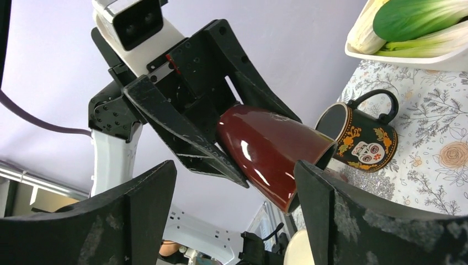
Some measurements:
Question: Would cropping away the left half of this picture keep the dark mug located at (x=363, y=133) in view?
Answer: yes

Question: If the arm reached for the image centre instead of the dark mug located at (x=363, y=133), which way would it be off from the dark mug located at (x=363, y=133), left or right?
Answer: left

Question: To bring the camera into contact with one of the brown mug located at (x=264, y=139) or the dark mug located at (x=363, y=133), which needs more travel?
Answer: the dark mug

